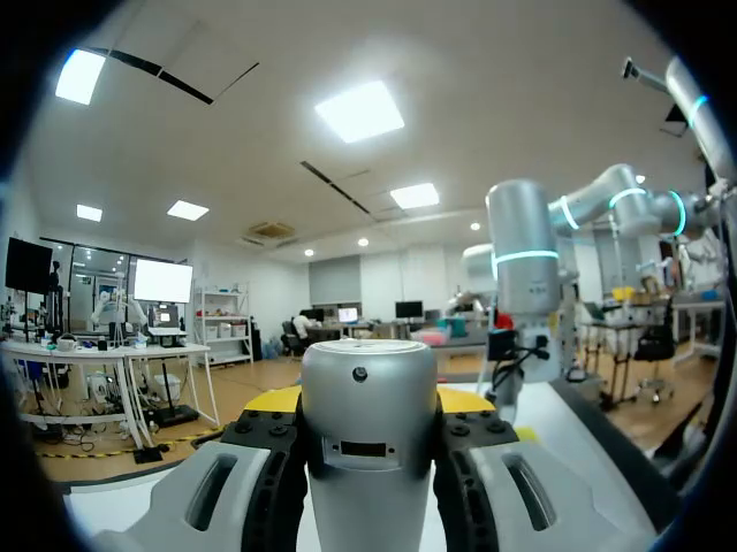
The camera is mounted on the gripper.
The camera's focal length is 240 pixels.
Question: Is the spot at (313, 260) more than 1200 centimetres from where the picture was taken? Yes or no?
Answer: No

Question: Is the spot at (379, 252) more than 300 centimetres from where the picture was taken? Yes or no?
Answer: Yes

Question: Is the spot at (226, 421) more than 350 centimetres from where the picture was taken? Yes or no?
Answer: No

